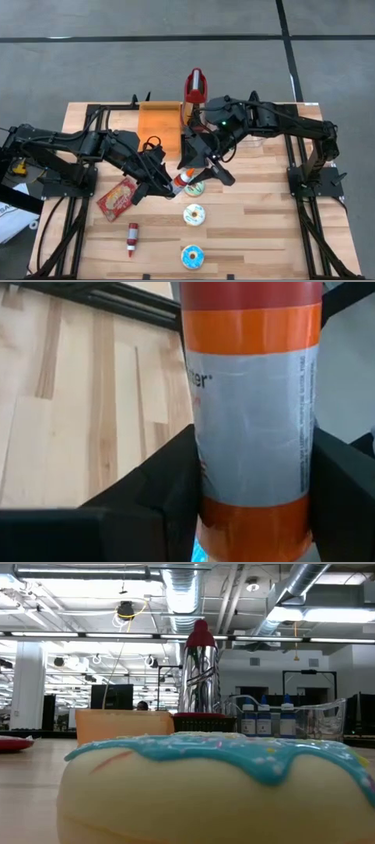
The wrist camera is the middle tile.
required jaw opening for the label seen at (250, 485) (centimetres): 2.9
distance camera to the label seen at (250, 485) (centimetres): 8.4
